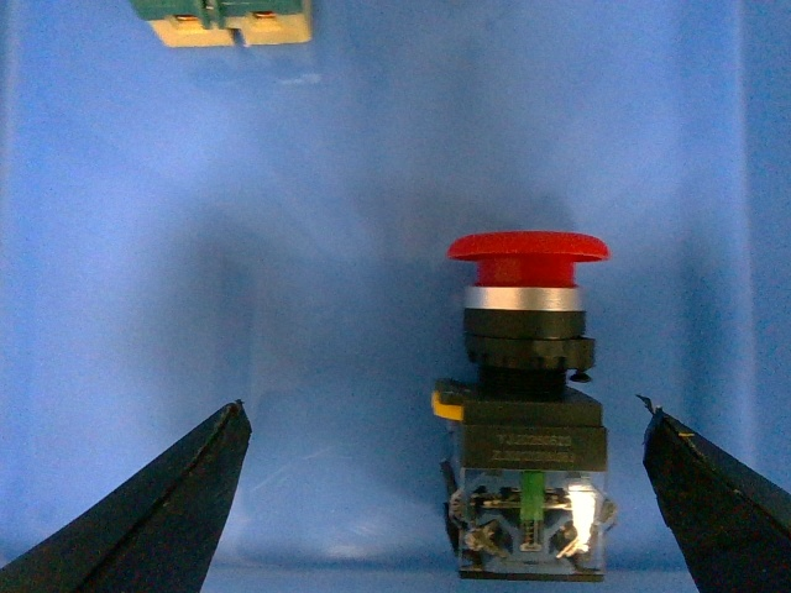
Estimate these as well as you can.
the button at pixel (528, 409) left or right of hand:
Right.
